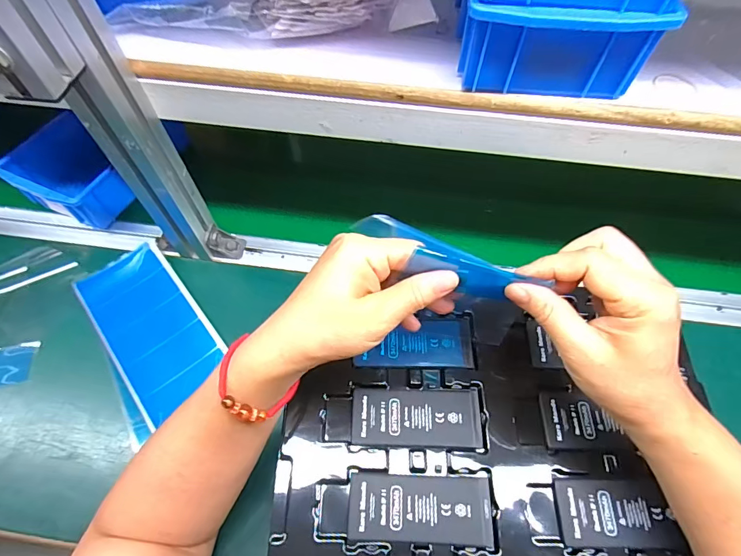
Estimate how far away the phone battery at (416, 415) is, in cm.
32.5
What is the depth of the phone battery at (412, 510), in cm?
29.5
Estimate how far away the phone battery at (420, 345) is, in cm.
35.3
